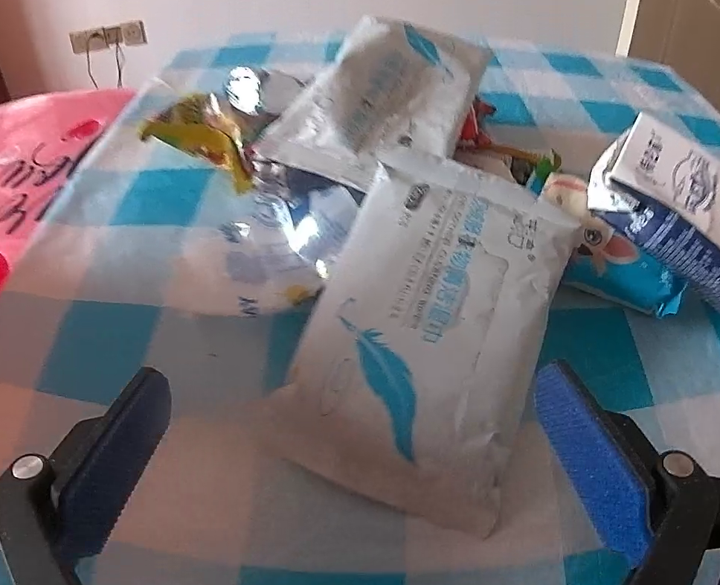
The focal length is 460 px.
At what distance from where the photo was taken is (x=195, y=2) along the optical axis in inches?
48.05

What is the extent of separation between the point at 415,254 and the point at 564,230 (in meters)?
0.07

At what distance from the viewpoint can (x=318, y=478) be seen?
0.522 feet

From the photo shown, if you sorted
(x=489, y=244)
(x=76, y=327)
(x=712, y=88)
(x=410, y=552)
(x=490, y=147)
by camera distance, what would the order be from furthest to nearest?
(x=712, y=88) > (x=490, y=147) > (x=76, y=327) > (x=489, y=244) > (x=410, y=552)

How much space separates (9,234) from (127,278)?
1.051ft

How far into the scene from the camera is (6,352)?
18.4cm

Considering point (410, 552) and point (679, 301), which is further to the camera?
point (679, 301)

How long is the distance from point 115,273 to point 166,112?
0.11 m

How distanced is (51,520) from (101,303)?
6.83 inches

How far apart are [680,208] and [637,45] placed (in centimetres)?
105.2

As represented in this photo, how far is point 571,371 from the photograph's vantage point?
10.2cm

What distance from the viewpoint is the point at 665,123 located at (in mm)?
324

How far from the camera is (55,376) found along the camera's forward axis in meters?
0.18

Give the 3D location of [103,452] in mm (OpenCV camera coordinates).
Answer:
(-49, 33, 75)

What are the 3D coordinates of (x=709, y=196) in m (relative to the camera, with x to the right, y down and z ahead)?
(0.163, -0.039, 0.164)

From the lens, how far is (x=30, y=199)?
0.43 meters

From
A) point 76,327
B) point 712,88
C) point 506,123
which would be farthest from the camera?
point 712,88

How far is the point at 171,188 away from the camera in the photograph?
263 millimetres

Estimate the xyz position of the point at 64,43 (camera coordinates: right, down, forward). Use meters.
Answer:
(-1.156, -0.930, 1.300)

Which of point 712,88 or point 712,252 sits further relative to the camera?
point 712,88

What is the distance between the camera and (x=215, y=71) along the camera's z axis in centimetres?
37.5

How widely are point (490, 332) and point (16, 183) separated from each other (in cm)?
58.1

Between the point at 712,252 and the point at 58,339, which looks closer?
the point at 712,252
